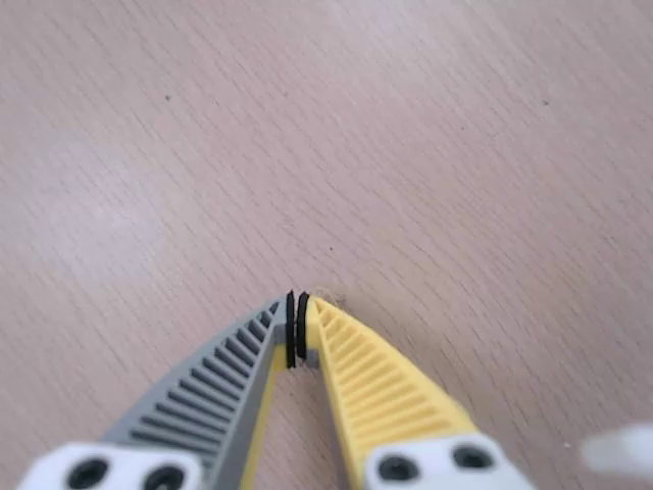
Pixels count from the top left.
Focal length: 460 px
**Looking at this photo, what's the depth of the surface at 395,126?
A. 0.07 metres B. 0.14 metres C. 0.03 metres**
B

**Tell me how far into the scene the surface at 558,99 sits, measured from the camera.
A. 0.14 metres B. 0.67 metres C. 0.31 metres D. 1.48 metres**
A

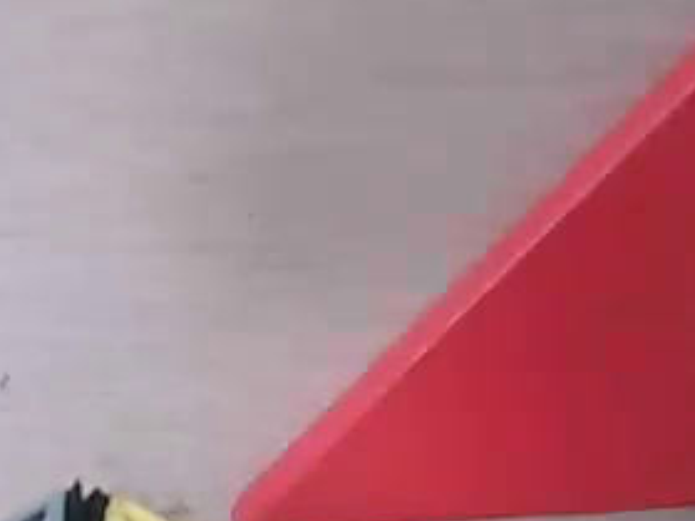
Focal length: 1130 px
**Looking at this photo, what's the depth of the surface at 616,440?
A. 0.17 metres B. 0.10 metres**
A

**Tell me how far into the scene the surface at 443,455 sits, measured from the camera.
A. 0.16 metres B. 0.74 metres C. 0.35 metres**
A

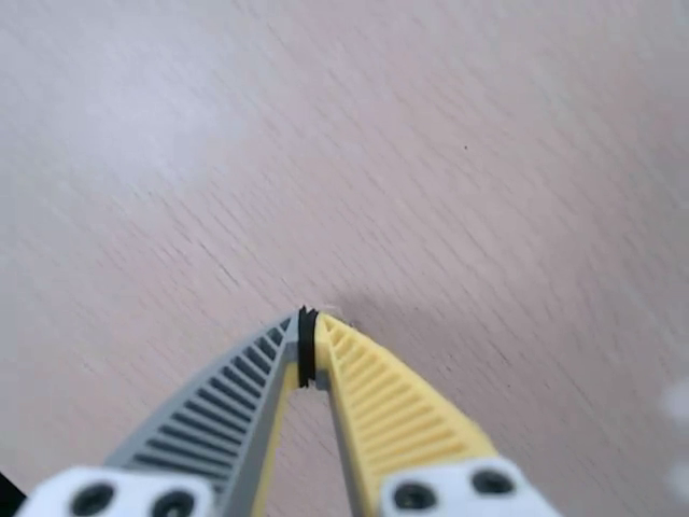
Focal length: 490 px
**Looking at this photo, what's the depth of the surface at 258,115?
A. 0.07 metres B. 0.12 metres C. 0.04 metres D. 0.02 metres**
B

**Tell me how far into the scene the surface at 104,196 sits, measured from the camera.
A. 0.13 metres B. 0.06 metres C. 0.20 metres D. 0.09 metres**
A

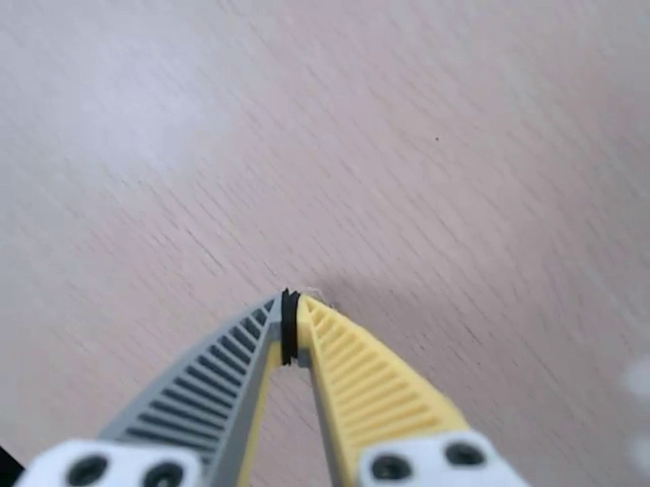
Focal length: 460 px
**Looking at this photo, what's the depth of the surface at 569,177?
A. 0.03 metres B. 0.12 metres C. 0.25 metres D. 0.06 metres**
B

**Tell me how far into the scene the surface at 234,197 sits, measured from the camera.
A. 0.28 metres B. 0.13 metres**
B

